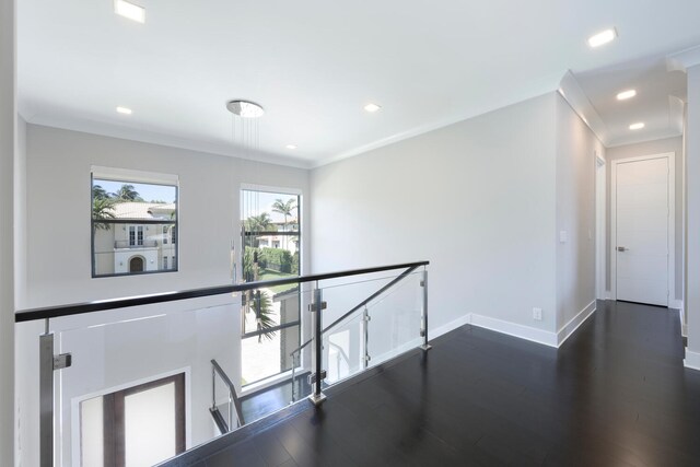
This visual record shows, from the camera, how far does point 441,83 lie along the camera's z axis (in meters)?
2.99

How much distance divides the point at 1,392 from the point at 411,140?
4.43 meters

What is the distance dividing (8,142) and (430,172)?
3912 millimetres

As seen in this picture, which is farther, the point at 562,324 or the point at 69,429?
the point at 562,324

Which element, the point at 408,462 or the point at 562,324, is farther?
the point at 562,324

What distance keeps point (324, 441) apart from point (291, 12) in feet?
9.24

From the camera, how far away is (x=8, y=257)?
3.25 ft

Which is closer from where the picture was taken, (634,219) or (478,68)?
(478,68)

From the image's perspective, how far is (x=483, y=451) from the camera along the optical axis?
1632 millimetres

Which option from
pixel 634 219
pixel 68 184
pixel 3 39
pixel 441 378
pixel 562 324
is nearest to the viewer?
pixel 3 39

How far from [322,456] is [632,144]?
6.25 m

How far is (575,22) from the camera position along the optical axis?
2.12m

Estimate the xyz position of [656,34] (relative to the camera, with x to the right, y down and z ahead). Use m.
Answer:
(2.37, -1.54, 2.24)

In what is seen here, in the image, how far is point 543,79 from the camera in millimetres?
2863

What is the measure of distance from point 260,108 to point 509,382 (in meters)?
3.82

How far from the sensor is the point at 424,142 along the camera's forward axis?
417 centimetres

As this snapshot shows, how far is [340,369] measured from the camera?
295 cm

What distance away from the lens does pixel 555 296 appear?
298 centimetres

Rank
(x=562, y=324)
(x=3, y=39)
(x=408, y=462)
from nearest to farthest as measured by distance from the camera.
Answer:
(x=3, y=39) → (x=408, y=462) → (x=562, y=324)

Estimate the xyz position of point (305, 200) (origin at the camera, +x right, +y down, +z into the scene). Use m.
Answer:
(-0.98, -0.73, 6.39)

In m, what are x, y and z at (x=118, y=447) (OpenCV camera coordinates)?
(-2.11, 1.95, 2.64)

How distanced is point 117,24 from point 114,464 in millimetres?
3730

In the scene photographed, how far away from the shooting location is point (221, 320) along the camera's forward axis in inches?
86.9
